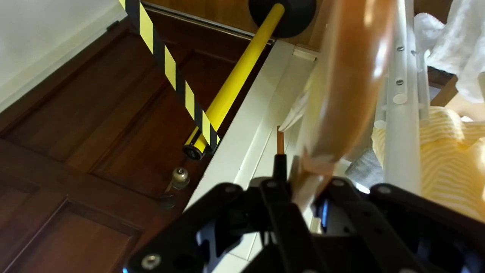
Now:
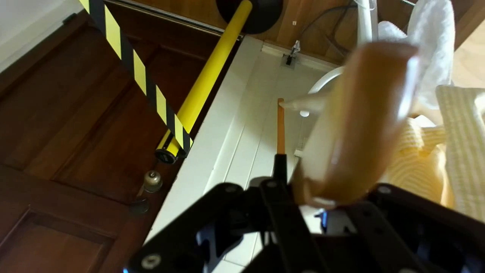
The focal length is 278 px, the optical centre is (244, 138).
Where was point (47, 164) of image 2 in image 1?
[85, 158]
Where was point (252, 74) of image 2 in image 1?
[282, 77]
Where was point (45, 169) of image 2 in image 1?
[83, 162]
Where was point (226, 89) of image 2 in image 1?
[255, 91]
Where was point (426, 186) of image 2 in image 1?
[463, 177]
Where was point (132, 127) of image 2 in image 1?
[164, 126]
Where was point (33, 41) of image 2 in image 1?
[80, 46]
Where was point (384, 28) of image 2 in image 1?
[422, 20]
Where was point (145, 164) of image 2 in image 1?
[174, 162]
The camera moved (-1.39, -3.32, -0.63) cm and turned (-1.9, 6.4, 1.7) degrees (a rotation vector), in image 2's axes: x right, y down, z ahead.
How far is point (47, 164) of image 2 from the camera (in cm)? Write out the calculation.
Match in image 1: (85, 158)
Lens distortion: small
Corrected for the turn = (85, 158) rotated by (1.9, -6.4, -1.7) degrees = (42, 155)
Shift in y = 155 - 164 = -9 px, too small to triangulate
Depth: about 99.2 cm
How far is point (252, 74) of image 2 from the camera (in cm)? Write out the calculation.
Match in image 1: (282, 77)
Lens distortion: small
Corrected for the turn = (282, 77) rotated by (1.9, -6.4, -1.7) degrees = (249, 67)
Shift in y = 67 - 74 = -7 px, too small to triangulate
Depth: about 141.1 cm
